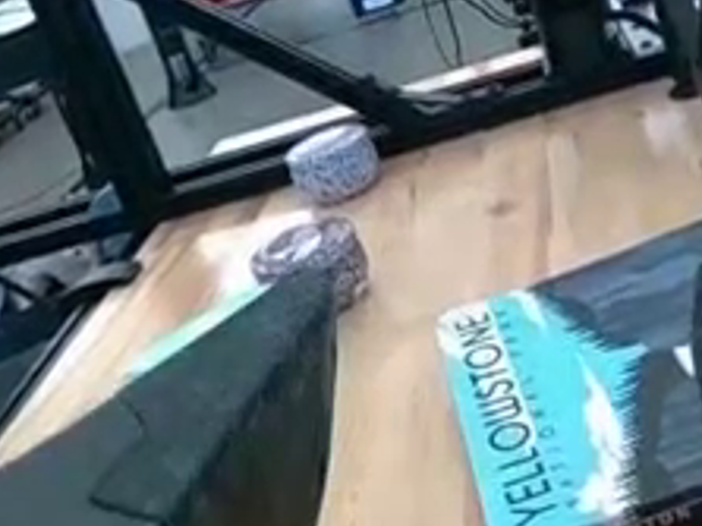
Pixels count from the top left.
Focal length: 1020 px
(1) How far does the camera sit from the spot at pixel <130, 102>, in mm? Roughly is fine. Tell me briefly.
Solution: Approximately 807 mm.
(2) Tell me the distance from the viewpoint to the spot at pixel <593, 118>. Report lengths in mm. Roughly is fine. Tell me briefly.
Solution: Looks like 689 mm.
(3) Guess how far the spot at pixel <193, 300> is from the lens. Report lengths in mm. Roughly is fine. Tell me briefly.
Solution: Depth: 667 mm.
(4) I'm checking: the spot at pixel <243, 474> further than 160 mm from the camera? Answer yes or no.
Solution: no
